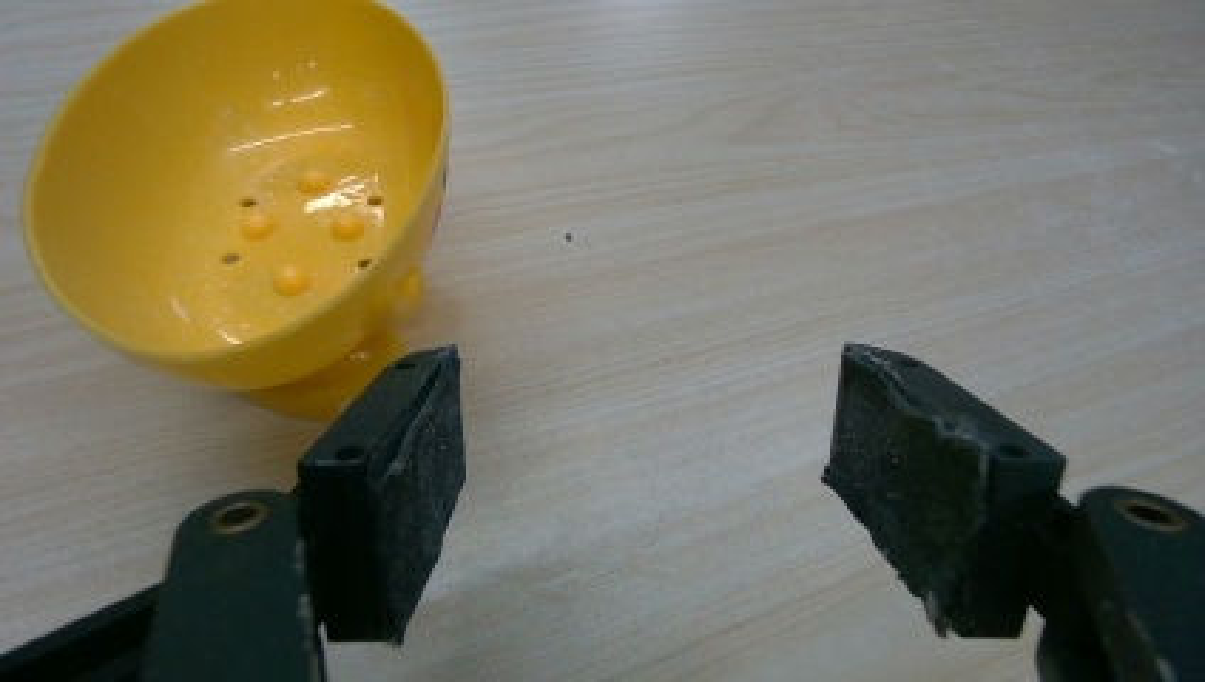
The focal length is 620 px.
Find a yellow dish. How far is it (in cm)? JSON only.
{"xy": [237, 191], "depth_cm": 15.4}
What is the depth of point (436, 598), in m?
0.127
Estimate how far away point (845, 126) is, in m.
0.270
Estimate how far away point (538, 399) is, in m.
0.161
